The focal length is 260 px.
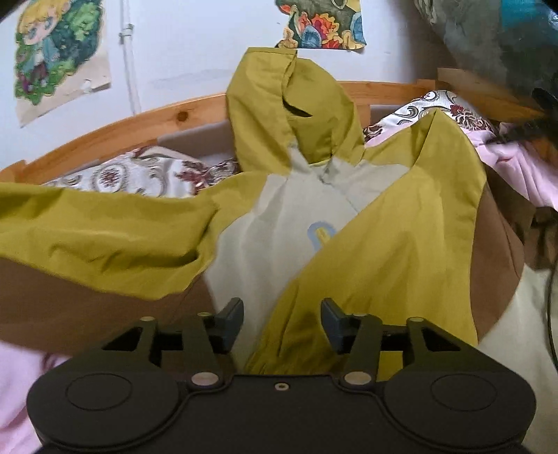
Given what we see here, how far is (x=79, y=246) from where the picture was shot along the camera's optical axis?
192 mm

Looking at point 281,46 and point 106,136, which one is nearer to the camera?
point 106,136

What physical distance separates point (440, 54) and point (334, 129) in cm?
56.5

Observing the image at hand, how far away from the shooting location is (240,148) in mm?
378

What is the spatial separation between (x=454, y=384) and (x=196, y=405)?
2.53 inches

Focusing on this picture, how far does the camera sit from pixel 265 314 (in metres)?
0.198

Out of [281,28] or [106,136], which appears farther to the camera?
[281,28]

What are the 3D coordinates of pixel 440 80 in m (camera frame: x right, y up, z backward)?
(0.439, 0.441, -0.522)

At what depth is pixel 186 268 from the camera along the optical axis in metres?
0.241

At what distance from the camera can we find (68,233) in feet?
0.615

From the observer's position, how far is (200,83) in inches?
17.17

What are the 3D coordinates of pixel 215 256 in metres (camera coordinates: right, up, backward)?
(-0.062, -0.015, -0.239)

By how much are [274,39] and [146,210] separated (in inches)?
17.62

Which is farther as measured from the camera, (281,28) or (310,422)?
(281,28)

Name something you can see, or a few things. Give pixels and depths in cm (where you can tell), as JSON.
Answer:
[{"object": "grey bulky cloth", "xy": [495, 38]}, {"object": "hooded jacket", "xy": [286, 223], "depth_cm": 28.6}, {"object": "dark cable", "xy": [549, 297]}]

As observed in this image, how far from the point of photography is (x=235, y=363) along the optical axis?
16.6cm

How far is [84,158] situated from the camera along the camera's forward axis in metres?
0.364

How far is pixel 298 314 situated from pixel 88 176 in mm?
373
